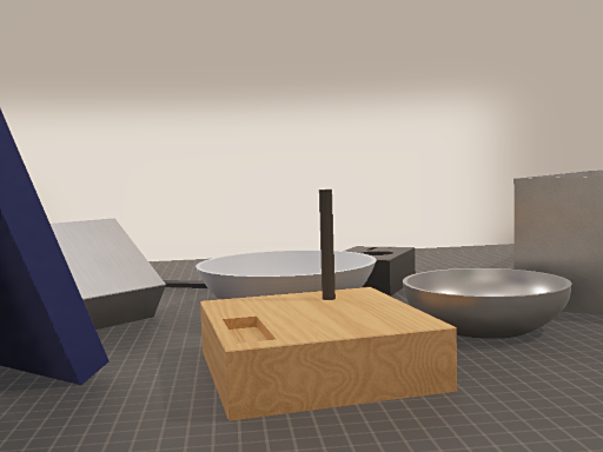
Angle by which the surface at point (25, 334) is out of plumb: 22 degrees
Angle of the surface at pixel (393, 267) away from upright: 0 degrees
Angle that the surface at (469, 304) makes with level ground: 82 degrees
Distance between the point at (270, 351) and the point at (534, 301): 169 mm
